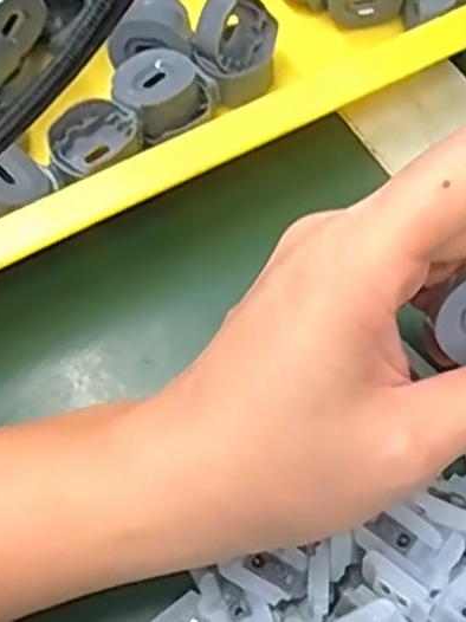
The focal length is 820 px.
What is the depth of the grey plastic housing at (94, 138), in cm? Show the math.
Edges: (51, 159), (138, 120)
Actual size ≈ 3.1 cm
Size in the image = √((138 − 51)² + (159 − 120)²) = 95 px
Distance = focal length × actual size ÷ size in the image = 820 × 3.1 ÷ 95 = 26.8 cm
